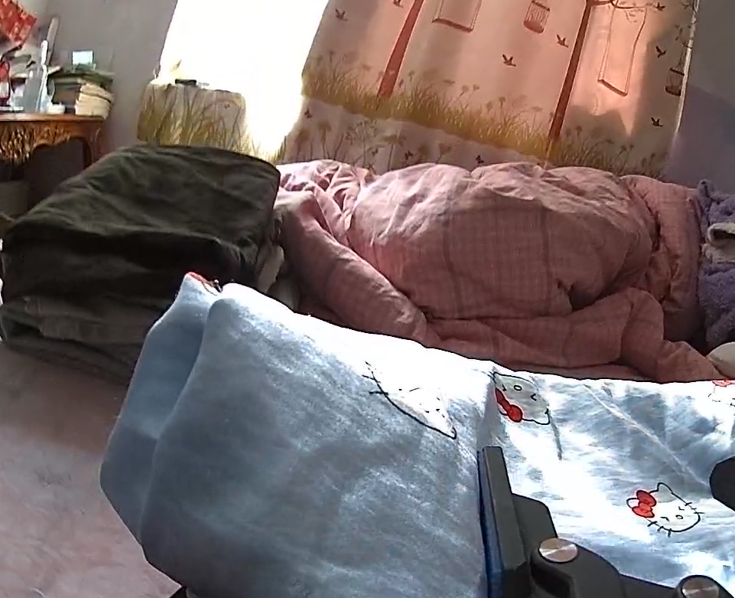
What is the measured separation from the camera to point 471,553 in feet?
0.279

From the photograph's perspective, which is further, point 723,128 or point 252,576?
point 723,128

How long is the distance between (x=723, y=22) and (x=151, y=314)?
1.975 m

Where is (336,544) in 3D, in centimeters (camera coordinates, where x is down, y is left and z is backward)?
(4.3, 0.7, -7.6)

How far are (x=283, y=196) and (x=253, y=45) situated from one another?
1034 mm

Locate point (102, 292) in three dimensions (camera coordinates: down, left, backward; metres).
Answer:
(-0.009, 0.218, -0.341)

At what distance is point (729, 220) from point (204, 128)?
143.2 centimetres

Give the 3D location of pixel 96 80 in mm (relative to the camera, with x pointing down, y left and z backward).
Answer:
(-745, 946, -1279)

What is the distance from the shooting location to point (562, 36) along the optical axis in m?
1.212

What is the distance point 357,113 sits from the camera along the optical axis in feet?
4.430

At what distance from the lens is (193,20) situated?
1319 mm

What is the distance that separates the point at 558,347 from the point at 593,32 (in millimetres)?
1253

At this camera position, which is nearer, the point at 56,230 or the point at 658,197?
the point at 56,230

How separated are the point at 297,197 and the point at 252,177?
8.1 cm

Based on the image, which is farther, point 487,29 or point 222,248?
point 487,29

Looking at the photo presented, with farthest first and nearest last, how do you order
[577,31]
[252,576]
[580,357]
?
1. [577,31]
2. [580,357]
3. [252,576]

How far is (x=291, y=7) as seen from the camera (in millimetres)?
1272

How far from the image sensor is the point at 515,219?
19.80 inches

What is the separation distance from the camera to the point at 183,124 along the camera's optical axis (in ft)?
4.557

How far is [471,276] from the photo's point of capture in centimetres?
52.0

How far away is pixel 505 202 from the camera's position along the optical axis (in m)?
0.505

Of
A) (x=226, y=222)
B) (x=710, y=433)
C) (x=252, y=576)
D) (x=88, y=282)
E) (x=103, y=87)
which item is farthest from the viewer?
(x=103, y=87)

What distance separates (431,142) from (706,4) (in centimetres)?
121.3
